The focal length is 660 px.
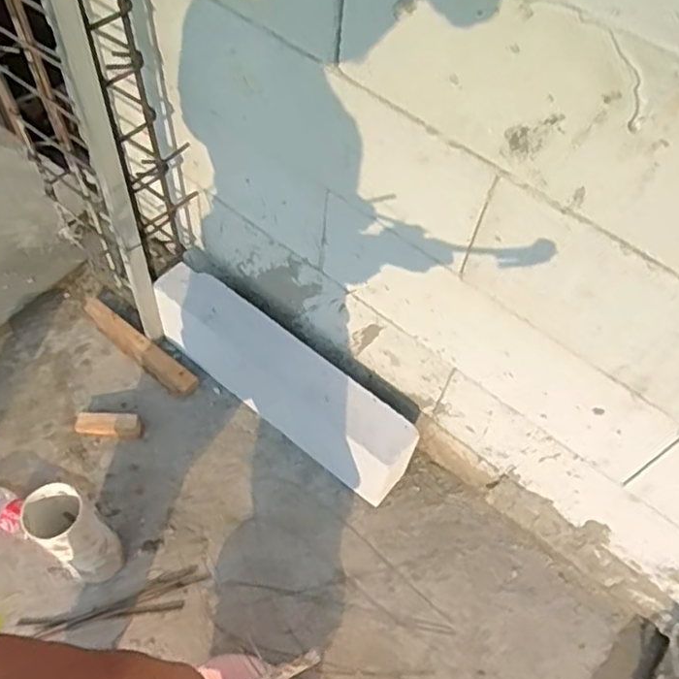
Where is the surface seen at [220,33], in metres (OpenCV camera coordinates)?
(-0.166, -0.429, 0.926)

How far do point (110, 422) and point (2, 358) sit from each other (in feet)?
1.078

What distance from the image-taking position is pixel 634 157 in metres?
0.644

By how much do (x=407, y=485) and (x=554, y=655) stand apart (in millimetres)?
406

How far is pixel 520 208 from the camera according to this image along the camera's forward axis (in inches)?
30.67

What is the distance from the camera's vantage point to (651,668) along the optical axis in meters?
1.177

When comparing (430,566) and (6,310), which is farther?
(6,310)

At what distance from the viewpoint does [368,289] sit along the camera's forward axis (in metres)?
1.118

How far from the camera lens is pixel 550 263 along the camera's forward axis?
31.74 inches

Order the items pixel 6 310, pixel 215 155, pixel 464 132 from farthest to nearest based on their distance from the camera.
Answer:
pixel 6 310 > pixel 215 155 > pixel 464 132

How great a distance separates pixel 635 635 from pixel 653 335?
2.402 feet

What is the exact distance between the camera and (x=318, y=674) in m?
1.164

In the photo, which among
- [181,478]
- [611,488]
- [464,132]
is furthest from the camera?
[181,478]

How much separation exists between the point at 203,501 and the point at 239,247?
0.516m

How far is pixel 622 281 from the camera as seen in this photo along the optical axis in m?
0.753

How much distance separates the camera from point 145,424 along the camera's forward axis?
1402mm

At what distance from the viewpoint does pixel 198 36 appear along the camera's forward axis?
3.172ft

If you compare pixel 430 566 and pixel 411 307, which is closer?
pixel 411 307

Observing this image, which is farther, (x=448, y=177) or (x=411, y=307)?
(x=411, y=307)

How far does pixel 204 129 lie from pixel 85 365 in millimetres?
636

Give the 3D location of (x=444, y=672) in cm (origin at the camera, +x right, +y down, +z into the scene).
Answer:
(18.9, 59.7, 118.0)

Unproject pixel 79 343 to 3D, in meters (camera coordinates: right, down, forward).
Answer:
(-0.598, 0.010, 1.520)

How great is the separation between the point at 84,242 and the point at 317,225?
31.65 inches
